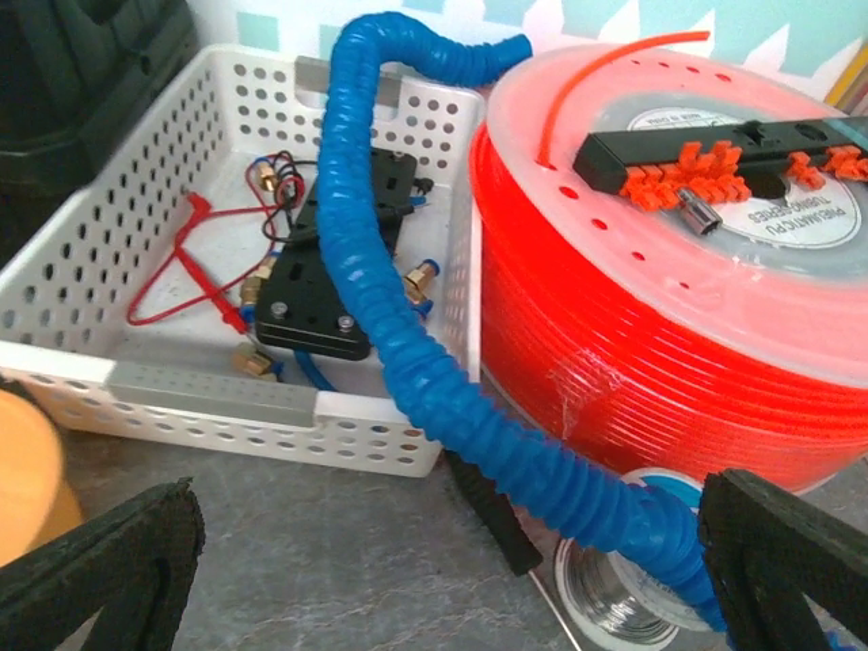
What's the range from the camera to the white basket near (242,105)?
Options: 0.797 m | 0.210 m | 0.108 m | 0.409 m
0.409 m
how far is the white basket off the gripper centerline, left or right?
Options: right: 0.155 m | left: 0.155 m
left: 0.155 m
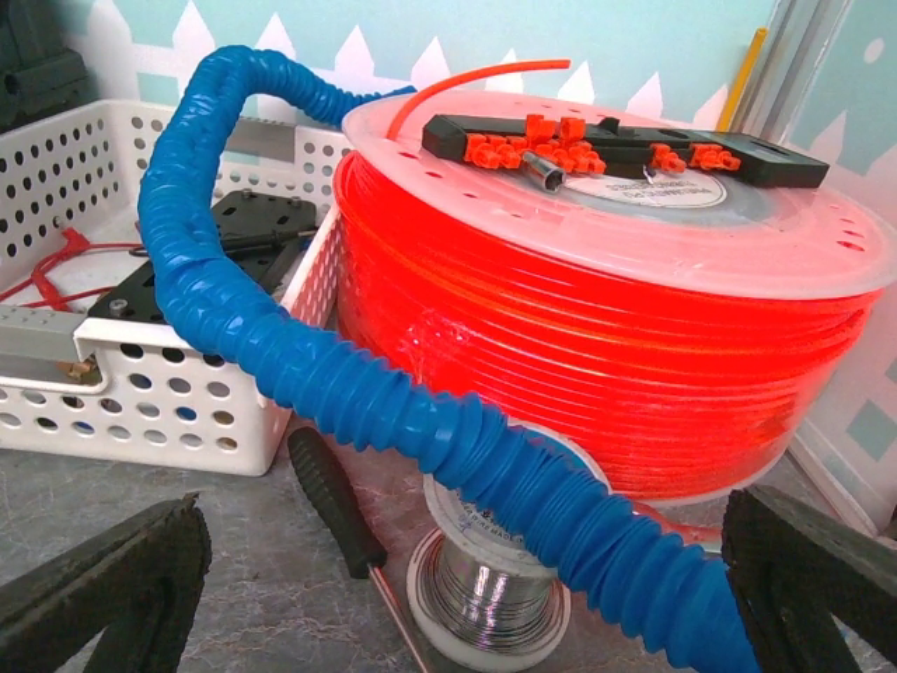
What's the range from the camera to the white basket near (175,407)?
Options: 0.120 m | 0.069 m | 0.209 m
0.209 m
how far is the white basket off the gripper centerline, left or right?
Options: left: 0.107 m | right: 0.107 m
left: 0.107 m
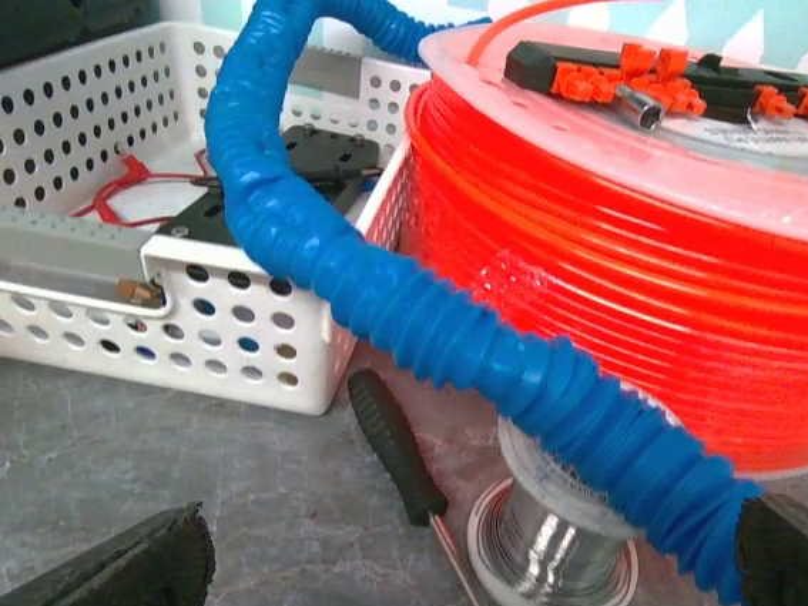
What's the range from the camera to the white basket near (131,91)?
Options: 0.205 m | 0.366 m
0.366 m
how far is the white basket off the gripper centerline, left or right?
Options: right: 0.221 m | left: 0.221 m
left: 0.221 m
